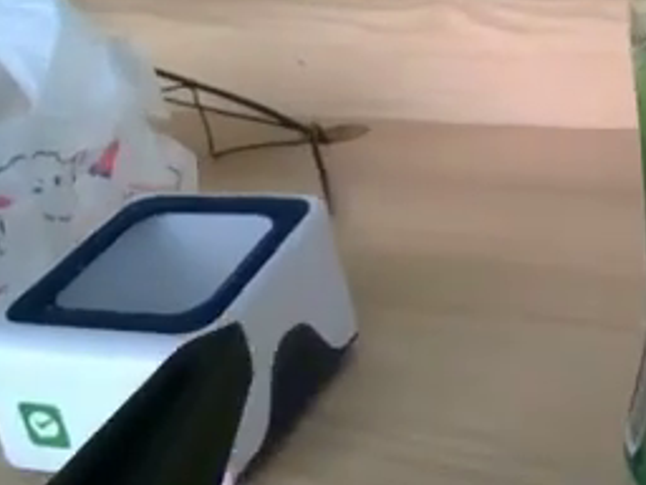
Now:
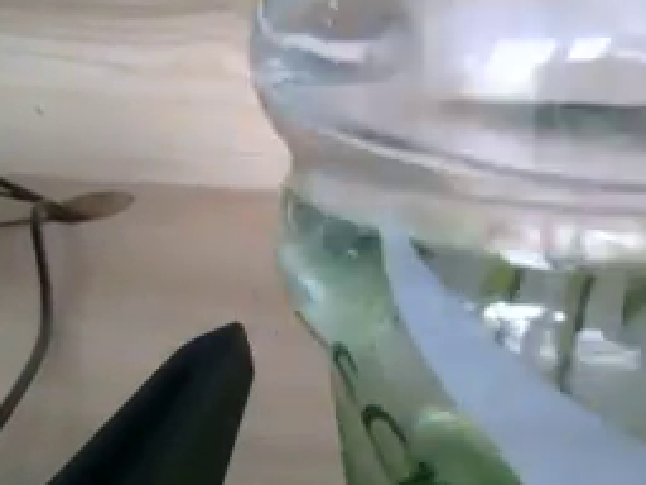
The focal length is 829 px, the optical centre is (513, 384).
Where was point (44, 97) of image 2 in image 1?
[307, 52]
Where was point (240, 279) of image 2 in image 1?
[464, 177]
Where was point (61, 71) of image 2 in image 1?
[323, 32]
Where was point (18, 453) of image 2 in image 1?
hidden
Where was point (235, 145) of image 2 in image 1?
[451, 88]
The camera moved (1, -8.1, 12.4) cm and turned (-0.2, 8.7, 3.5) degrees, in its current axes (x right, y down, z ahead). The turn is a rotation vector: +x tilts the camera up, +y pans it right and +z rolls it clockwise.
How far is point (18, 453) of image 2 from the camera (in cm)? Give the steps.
Same point in image 1: hidden, so can't triangulate
Depth by eye ~ 29.1 cm
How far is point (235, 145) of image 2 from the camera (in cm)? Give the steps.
Same point in image 1: (451, 88)
Lens distortion: small
Without the rotation = (451, 88) rotated by (0.2, -8.7, -3.5) degrees = (303, 86)
Parallax in x = 303 - 235 = 68 px
Pixels from centre = 303 - 513 = -210 px
Depth = (focal length * move right - pixels from centre * move ahead) / parallax = (829 * 1 - (-210) * 12.4) / 68 = (829 - (-2604)) / 68 = 3433 / 68 = 50.5 cm
